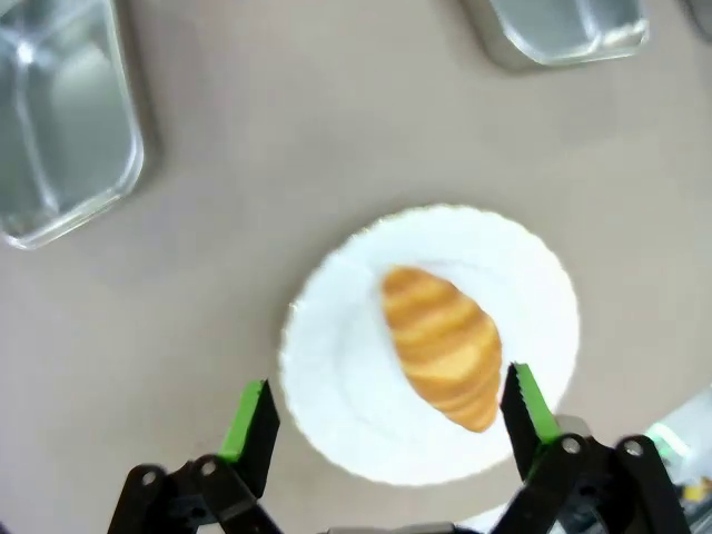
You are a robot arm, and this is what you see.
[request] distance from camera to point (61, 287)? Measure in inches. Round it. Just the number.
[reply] 10
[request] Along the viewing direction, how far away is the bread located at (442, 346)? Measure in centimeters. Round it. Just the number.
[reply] 24
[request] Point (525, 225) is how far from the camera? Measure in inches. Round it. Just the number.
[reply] 11
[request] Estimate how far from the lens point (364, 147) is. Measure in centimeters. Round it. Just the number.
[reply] 25
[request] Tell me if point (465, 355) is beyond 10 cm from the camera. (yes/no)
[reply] Yes.
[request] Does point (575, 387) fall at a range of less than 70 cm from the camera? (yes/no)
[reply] Yes.
